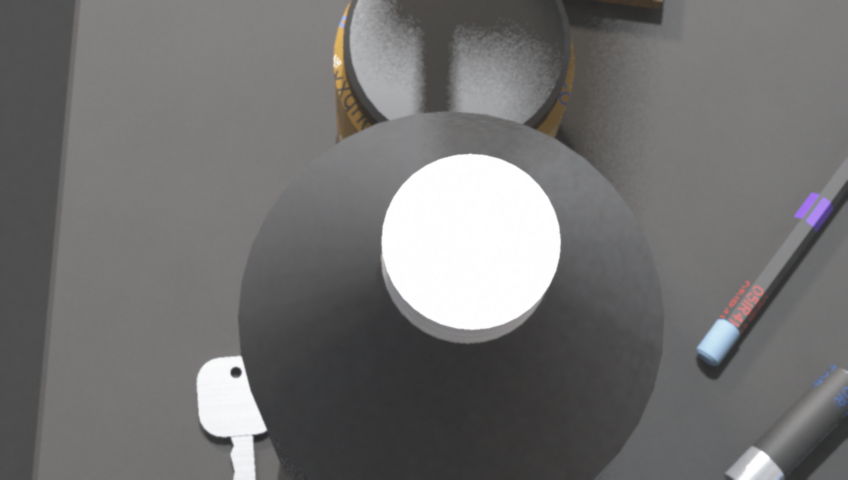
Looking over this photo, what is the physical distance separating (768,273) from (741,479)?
6.8 centimetres

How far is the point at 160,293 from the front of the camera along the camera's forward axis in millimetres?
657

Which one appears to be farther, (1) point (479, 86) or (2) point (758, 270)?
(2) point (758, 270)

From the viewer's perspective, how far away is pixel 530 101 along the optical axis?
0.568 meters

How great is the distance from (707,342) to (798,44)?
0.352 feet

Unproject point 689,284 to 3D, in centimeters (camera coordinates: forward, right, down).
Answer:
(66.2, 8.6, 1.4)

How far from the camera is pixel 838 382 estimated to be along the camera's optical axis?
64.3 cm

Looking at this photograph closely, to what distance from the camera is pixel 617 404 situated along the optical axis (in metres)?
0.408

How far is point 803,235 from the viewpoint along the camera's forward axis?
2.160 feet

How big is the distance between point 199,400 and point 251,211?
0.064 m

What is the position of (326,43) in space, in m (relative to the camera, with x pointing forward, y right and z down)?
(0.675, -0.032, -0.065)

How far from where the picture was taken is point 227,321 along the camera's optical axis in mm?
655

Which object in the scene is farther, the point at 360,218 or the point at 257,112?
the point at 257,112

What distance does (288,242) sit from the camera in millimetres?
408

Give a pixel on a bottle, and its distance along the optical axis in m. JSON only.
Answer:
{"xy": [450, 308], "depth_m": 0.343}

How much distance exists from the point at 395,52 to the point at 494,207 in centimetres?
22.9

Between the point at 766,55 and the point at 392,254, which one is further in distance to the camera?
the point at 766,55

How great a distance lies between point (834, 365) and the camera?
2.127ft
